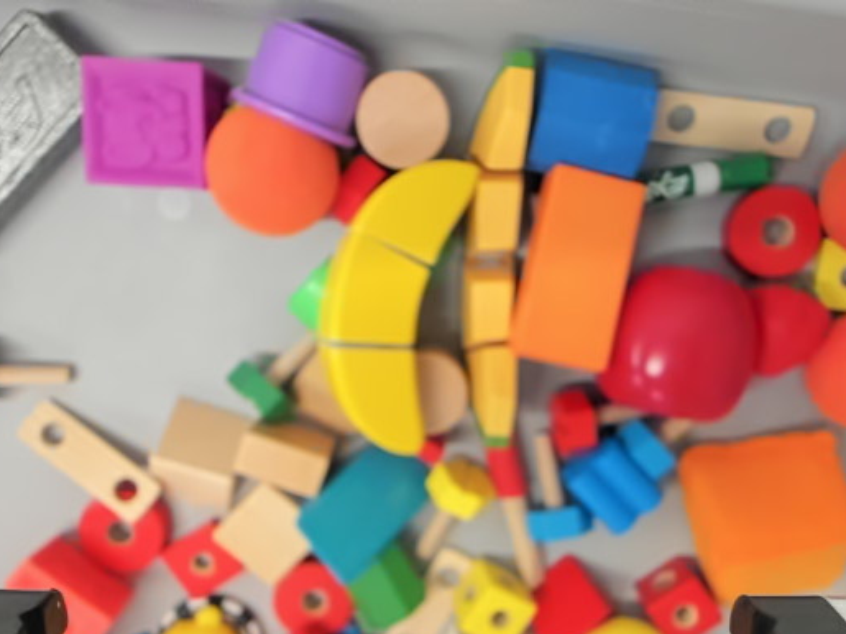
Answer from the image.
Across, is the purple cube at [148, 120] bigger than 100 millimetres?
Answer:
No.
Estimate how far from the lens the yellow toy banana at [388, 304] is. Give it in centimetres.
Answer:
About 38.5 centimetres.
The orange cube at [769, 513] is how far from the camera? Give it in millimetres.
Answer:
Close to 445 millimetres.
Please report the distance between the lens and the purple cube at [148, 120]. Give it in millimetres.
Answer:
The purple cube at [148, 120] sits about 385 millimetres away.
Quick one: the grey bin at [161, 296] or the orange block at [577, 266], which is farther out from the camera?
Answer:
The grey bin, by depth.
